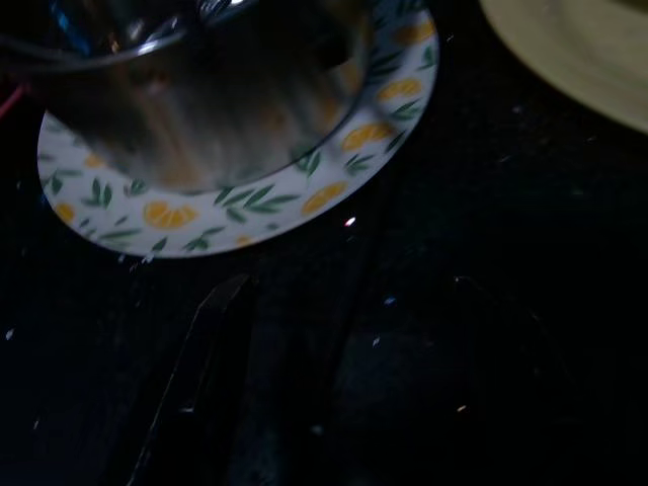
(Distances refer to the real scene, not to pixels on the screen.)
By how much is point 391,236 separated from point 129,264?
0.366ft

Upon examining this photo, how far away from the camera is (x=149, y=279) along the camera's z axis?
0.170m

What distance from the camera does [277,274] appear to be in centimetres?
15.9

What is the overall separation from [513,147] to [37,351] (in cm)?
20.6

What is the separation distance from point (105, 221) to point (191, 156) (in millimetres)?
53

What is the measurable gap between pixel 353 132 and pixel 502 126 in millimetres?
62

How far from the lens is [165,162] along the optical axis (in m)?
0.160

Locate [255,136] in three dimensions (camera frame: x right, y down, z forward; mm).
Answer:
(-28, -39, 158)

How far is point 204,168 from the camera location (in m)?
0.164

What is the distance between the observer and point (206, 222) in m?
0.173

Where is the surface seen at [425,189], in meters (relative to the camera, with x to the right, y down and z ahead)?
(0.039, -0.019, 0.163)

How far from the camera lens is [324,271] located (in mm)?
155

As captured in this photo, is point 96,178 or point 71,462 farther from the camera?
point 96,178

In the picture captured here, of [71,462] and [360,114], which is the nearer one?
[71,462]

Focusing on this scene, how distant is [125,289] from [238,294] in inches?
3.94

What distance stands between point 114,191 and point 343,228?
0.356 feet

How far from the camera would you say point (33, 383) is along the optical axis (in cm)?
15.6

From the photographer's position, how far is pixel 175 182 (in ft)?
0.566

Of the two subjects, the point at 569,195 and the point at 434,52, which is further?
the point at 434,52

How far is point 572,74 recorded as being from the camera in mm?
157

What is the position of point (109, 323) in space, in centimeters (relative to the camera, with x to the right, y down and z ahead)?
(-8.7, 3.4, 16.3)
